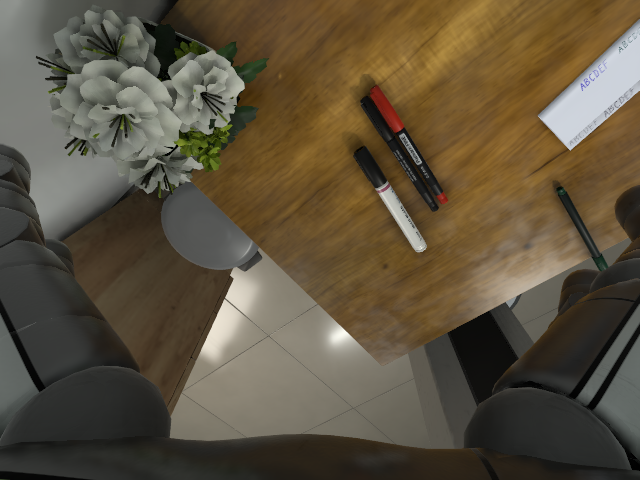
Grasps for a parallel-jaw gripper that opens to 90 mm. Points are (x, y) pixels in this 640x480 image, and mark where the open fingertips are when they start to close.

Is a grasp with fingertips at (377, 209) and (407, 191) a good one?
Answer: Yes

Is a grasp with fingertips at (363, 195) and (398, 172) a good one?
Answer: Yes

